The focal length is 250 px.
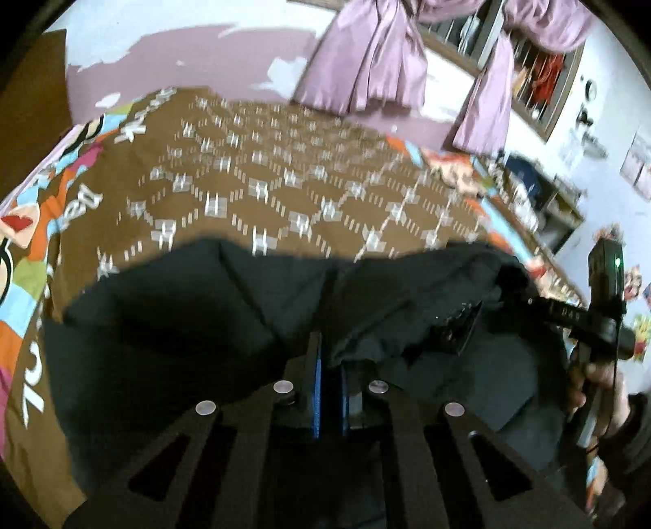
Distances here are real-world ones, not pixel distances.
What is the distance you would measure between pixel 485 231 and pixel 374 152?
302 millimetres

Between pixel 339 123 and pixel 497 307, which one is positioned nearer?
pixel 497 307

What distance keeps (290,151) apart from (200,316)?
0.452 meters

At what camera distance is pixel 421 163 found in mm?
735

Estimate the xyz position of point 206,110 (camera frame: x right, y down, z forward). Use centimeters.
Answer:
(-27.2, -36.8, 42.4)

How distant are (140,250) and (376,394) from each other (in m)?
0.233

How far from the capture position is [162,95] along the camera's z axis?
0.426 m

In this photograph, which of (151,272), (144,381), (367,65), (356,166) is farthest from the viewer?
(367,65)

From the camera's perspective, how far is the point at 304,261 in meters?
0.179

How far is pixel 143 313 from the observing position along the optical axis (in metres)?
0.118

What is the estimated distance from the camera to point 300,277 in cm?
16.9

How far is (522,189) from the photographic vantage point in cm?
89.1

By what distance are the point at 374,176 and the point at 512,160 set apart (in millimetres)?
1262

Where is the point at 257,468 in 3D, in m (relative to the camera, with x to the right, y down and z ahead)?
(-0.016, 0.044, 0.042)

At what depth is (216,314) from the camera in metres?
0.137

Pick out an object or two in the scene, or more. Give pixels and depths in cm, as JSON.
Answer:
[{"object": "brown bedspread", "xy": [260, 191], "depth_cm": 29.9}]

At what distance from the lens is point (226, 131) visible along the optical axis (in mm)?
438

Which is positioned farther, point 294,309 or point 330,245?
point 330,245
